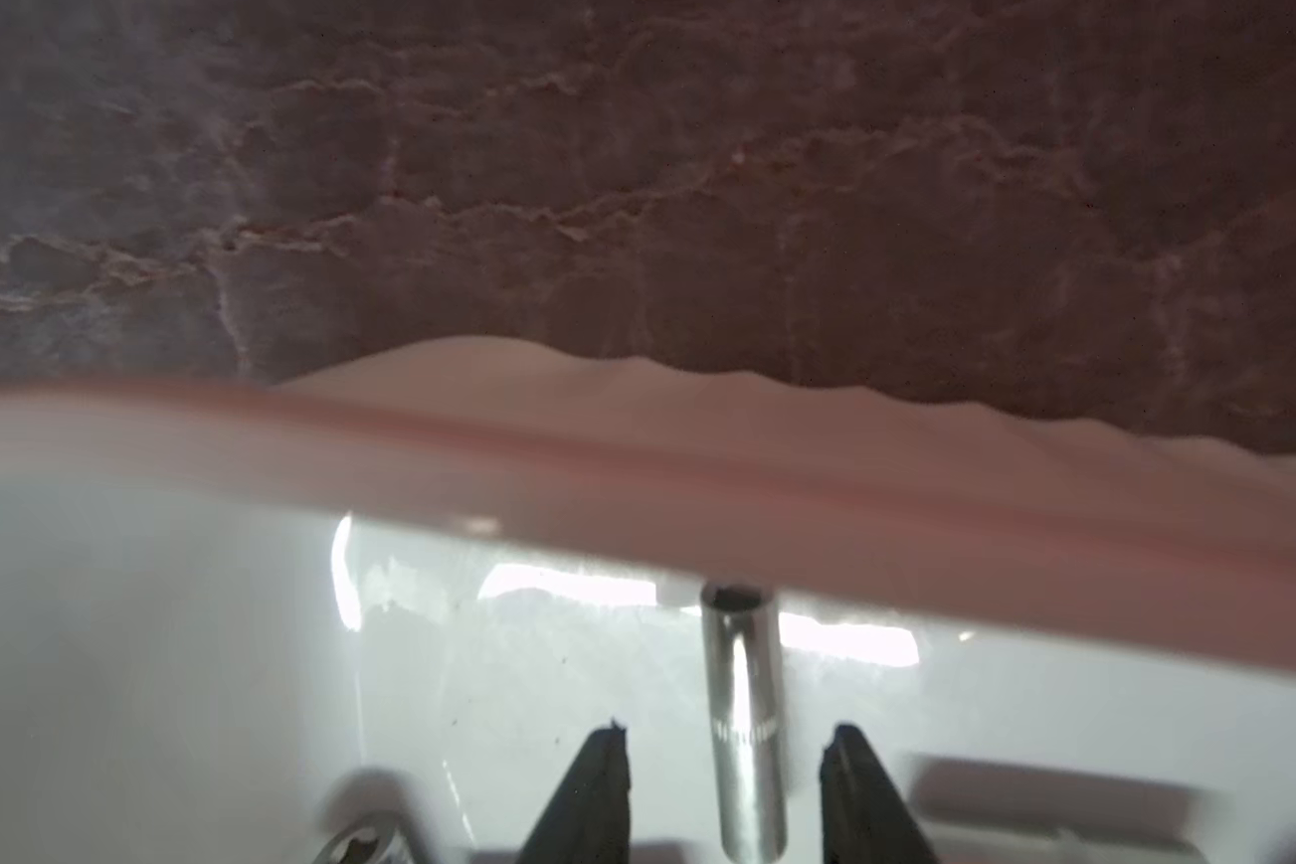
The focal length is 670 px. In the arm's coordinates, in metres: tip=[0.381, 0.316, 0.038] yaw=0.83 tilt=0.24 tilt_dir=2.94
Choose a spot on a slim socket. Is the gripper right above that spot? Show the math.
Slim socket: pixel (745, 735)
Where the gripper would land: (729, 705)
Error right in the picture ~ 0.003 m
Error up in the picture ~ -0.004 m
Picture right, in the arm's axes = (cos(yaw), sin(yaw)) = (cos(0.83), sin(0.83)) = (0.675, 0.738)
Picture up, in the arm's axes = (-sin(yaw), cos(yaw)) = (-0.738, 0.675)
Move = error right * picture right + error up * picture up = 0.003 * (0.675, 0.738) + (-0.004) * (-0.738, 0.675) = (0.005, 0.000) m
Target = tip + move = (0.381, 0.316) + (0.005, 0.000) = (0.386, 0.316) m
Length of the move = sqrt(0.005**2 + 0.000**2) = 0.005 m
Lined up (within 0.02 m)? 0.005 < 0.02, so yes
